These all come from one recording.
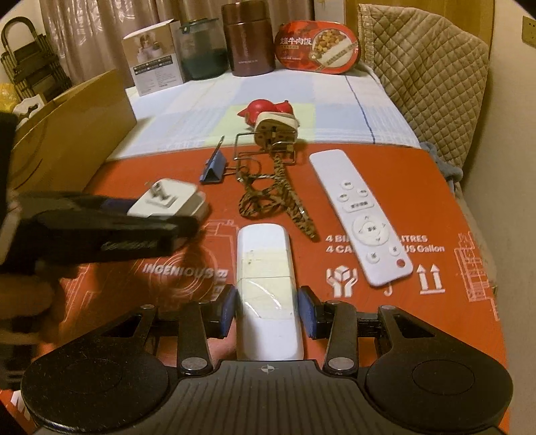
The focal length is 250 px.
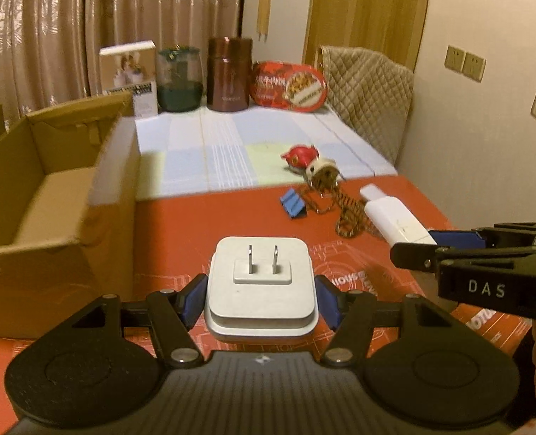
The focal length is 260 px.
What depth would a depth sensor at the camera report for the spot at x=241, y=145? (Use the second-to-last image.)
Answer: ~31.0 centimetres
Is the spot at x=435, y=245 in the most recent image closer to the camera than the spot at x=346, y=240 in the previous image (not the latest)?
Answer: Yes
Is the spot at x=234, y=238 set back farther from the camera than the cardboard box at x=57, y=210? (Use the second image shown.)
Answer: No
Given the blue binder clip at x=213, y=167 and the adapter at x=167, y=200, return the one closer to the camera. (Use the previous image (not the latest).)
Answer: The adapter
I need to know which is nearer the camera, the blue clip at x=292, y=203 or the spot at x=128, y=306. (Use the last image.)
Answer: The spot at x=128, y=306
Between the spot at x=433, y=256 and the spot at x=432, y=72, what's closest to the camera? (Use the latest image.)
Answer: The spot at x=433, y=256
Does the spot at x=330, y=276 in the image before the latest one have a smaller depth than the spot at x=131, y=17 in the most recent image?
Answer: Yes
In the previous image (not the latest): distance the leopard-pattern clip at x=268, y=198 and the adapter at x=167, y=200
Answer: ~9.4 centimetres
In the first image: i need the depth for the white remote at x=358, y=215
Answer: ~19.8 centimetres
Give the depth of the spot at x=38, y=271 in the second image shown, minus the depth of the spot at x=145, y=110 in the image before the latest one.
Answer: -34.0 centimetres
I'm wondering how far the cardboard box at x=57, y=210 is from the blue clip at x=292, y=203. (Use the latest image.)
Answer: ~35.6 centimetres
